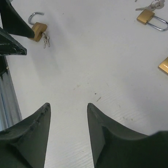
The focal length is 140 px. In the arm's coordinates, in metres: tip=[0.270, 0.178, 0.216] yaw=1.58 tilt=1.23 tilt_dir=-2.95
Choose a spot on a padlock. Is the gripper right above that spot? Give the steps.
Padlock: at (37, 30)
Where the gripper would land: (109, 121)
Gap right in the image ≈ -0.213 m
Gap up in the image ≈ 0.308 m
Image right, in the arm's axes = (cos(yaw), sin(yaw)) = (cos(1.58), sin(1.58)) = (-0.009, 1.000)
Image up, in the arm's axes = (-sin(yaw), cos(yaw)) = (-1.000, -0.009)
Move = gap right × image right + gap up × image up = -0.213 × (-0.009, 1.000) + 0.308 × (-1.000, -0.009) = (-0.306, -0.216) m
Target = tip + move = (0.270, 0.178) + (-0.306, -0.216) = (-0.036, -0.038) m
Length of the move = √((-0.306)² + (-0.216)²) = 0.375 m
Lined up (within 0.02 m)? 0.375 ≥ 0.02, so no
